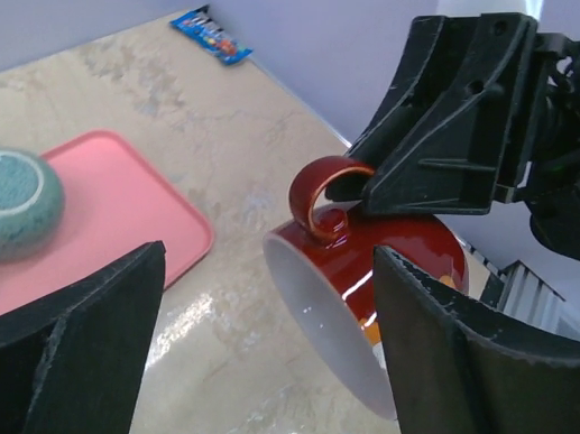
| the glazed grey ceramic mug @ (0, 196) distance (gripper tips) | 35.8 centimeters |
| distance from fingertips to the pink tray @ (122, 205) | 42.7 centimeters |
